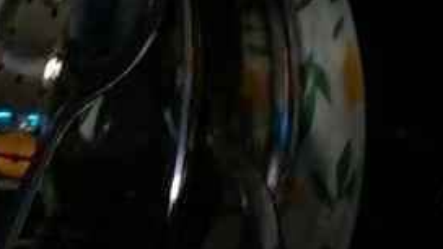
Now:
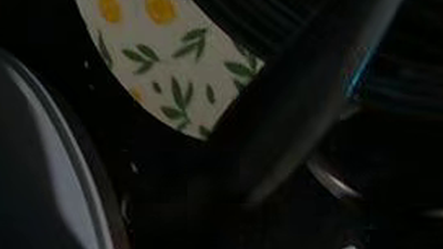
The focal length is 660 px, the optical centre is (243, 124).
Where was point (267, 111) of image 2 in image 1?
moved
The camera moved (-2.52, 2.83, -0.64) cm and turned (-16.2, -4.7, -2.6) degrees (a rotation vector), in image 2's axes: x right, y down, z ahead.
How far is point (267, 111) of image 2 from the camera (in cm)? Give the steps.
Match in image 1: it moved, so can't triangulate
Estimated depth ≈ 10.8 cm
